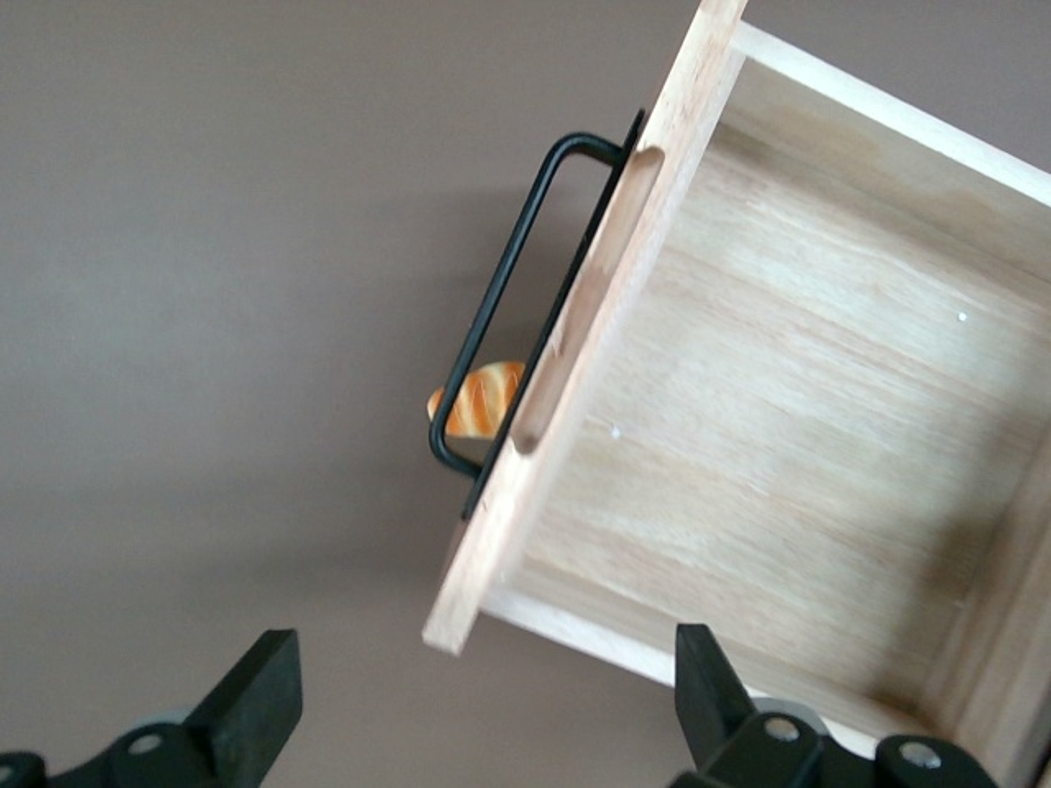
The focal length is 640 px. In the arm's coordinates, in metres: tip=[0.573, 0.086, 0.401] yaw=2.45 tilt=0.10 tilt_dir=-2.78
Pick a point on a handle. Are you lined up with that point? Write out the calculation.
Handle: pixel (498, 286)
Where the gripper would land: (487, 516)
Error right in the picture ~ 0.007 m
Error up in the picture ~ 0.095 m
Picture right, in the arm's axes = (cos(yaw), sin(yaw)) = (cos(2.45), sin(2.45)) = (-0.770, 0.638)
Picture up, in the arm's axes = (-sin(yaw), cos(yaw)) = (-0.638, -0.770)
Move = error right * picture right + error up * picture up = 0.007 * (-0.770, 0.638) + 0.095 * (-0.638, -0.770) = (-0.066, -0.069) m
New position = tip + move = (0.573, 0.086) + (-0.066, -0.069) = (0.507, 0.017) m
Distance to move = sqrt((-0.066)**2 + (-0.069)**2) = 0.095 m
Lined up (within 0.02 m)? 0.095 >= 0.02, so no
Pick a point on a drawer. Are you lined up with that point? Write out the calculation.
Drawer: pixel (774, 378)
Where the gripper would land: (487, 516)
Error right in the picture ~ 0.160 m
Error up in the picture ~ 0.048 m
Picture right, in the arm's axes = (cos(yaw), sin(yaw)) = (cos(2.45), sin(2.45)) = (-0.770, 0.638)
Picture up, in the arm's axes = (-sin(yaw), cos(yaw)) = (-0.638, -0.770)
Move = error right * picture right + error up * picture up = 0.160 * (-0.770, 0.638) + 0.048 * (-0.638, -0.770) = (-0.154, 0.065) m
New position = tip + move = (0.573, 0.086) + (-0.154, 0.065) = (0.419, 0.151) m
Distance to move = sqrt((-0.154)**2 + 0.065**2) = 0.167 m
Lined up (within 0.02 m)? 0.167 >= 0.02, so no
